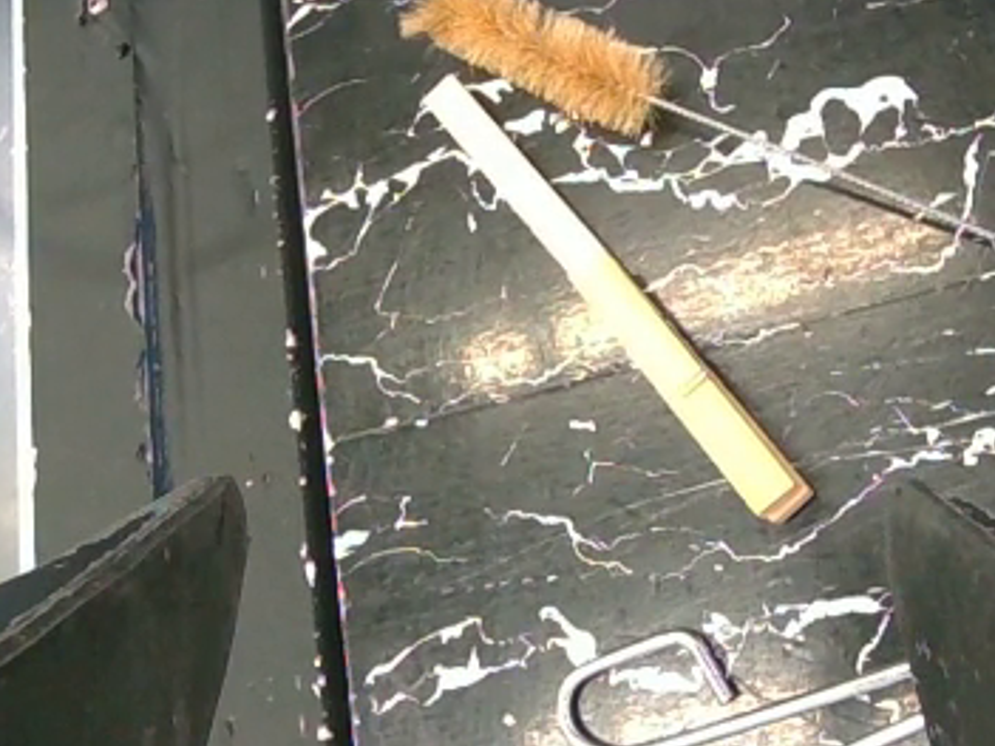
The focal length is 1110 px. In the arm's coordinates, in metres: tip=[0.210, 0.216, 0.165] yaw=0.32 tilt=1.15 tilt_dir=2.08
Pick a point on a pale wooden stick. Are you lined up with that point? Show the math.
Pale wooden stick: at (627, 327)
Going straight down, the gripper lands at: (805, 567)
Gap right in the picture: about -0.042 m
Gap up in the picture: about 0.067 m
Picture right, in the arm's axes = (cos(yaw), sin(yaw)) = (cos(0.32), sin(0.32)) = (0.949, 0.315)
Picture up, in the arm's axes = (-sin(yaw), cos(yaw)) = (-0.315, 0.949)
Move = gap right * picture right + gap up * picture up = -0.042 * (0.949, 0.315) + 0.067 * (-0.315, 0.949) = (-0.061, 0.050) m
Target = tip + move = (0.210, 0.216) + (-0.061, 0.050) = (0.149, 0.266) m
Distance to move = sqrt((-0.061)^2 + 0.050^2) = 0.079 m
Lined up (within 0.02 m)? 0.079 >= 0.02, so no
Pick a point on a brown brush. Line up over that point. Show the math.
Brown brush: at (537, 52)
Going straight down, the gripper lands at: (805, 567)
Gap right in the picture: about -0.067 m
Gap up in the picture: about 0.153 m
Picture right, in the arm's axes = (cos(yaw), sin(yaw)) = (cos(0.32), sin(0.32)) = (0.949, 0.315)
Picture up, in the arm's axes = (-sin(yaw), cos(yaw)) = (-0.315, 0.949)
Move = gap right * picture right + gap up * picture up = -0.067 * (0.949, 0.315) + 0.153 * (-0.315, 0.949) = (-0.112, 0.124) m
Target = tip + move = (0.210, 0.216) + (-0.112, 0.124) = (0.098, 0.340) m
Distance to move = sqrt((-0.112)^2 + 0.124^2) = 0.167 m
Lined up before the move (within 0.02 m)? 0.167 >= 0.02, so no
